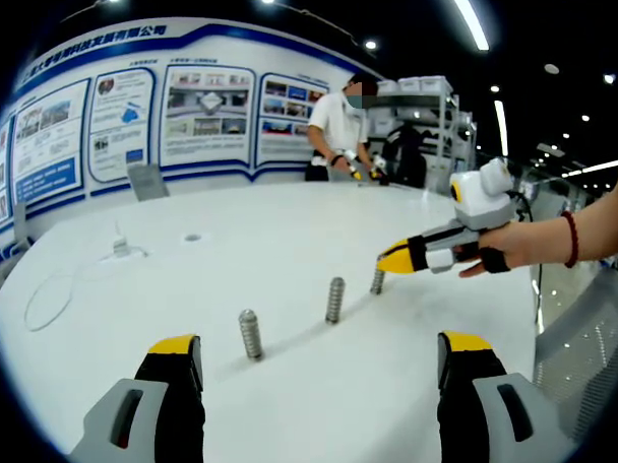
**Distance from camera: which is greater, the surface at (191, 206) or the surface at (321, 60)?**
the surface at (321, 60)

**At what distance from the camera does the surface at (320, 133) appear (metres)? A rough figure will do.**
roughly 1.3 m

**How far does the surface at (291, 118) lie from the point of view of this shot (metres)? A rough figure will do.**
roughly 2.3 m

**Depth-wise, the surface at (425, 322) or the surface at (267, 136): which comes first?**
the surface at (425, 322)

**i need the depth for the surface at (287, 322)
Report lengths in metres. A rough figure will do.**
roughly 0.2 m

**Estimate the real-world distance between the surface at (291, 118) and the surface at (320, 133). Report lengths in metres. A rough figure will do.**
roughly 1.2 m

